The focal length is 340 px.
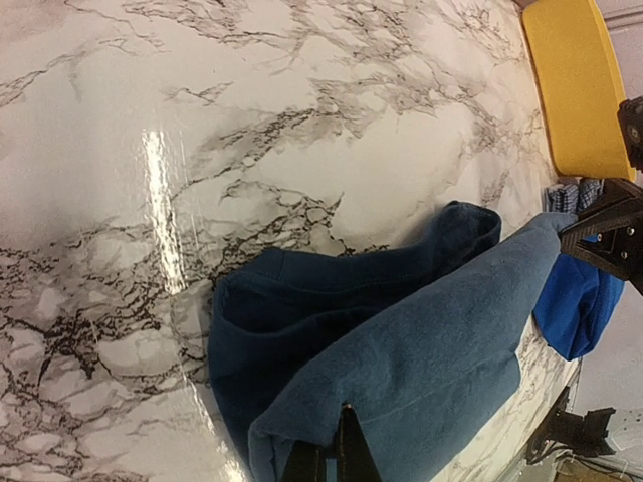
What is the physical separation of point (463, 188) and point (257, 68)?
0.193 m

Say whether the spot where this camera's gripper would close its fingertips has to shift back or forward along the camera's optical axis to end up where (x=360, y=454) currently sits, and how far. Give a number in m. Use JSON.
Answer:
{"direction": "back", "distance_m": 0.026}

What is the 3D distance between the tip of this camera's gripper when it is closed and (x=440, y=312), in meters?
0.064

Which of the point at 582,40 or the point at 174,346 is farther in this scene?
the point at 582,40

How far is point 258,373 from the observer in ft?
0.492

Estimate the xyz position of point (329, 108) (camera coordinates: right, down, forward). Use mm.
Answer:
(1, -83, 191)

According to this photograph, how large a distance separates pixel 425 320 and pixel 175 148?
13.4 cm

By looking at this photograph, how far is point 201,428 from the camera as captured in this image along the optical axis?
153 mm

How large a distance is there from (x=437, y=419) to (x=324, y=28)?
266mm

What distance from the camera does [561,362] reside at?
0.491 metres

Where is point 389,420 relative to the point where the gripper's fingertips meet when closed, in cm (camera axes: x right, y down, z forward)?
(3.5, 4.6, 8.4)

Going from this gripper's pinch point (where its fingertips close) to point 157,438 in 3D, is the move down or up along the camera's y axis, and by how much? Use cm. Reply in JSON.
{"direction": "down", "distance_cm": 4.4}

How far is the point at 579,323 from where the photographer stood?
1.249ft

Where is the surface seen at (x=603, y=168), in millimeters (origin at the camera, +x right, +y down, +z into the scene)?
(379, -110, 351)

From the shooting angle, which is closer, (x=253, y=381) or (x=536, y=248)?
(x=253, y=381)

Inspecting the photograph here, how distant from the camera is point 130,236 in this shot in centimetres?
13.4

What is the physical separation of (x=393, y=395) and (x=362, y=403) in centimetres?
1.8

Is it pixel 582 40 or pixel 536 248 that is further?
pixel 582 40

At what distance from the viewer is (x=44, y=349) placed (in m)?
0.110

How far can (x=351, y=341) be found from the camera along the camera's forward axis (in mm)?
110

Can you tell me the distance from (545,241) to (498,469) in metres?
0.387

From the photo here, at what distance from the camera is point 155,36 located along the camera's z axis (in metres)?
0.132

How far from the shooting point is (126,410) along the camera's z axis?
132 mm

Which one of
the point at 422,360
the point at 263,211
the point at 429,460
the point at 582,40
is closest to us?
the point at 422,360

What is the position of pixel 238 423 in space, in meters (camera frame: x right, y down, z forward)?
(-0.045, 0.089, 0.153)

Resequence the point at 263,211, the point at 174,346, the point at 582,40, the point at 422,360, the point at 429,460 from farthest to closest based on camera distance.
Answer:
1. the point at 582,40
2. the point at 429,460
3. the point at 263,211
4. the point at 174,346
5. the point at 422,360

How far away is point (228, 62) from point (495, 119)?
0.279 metres
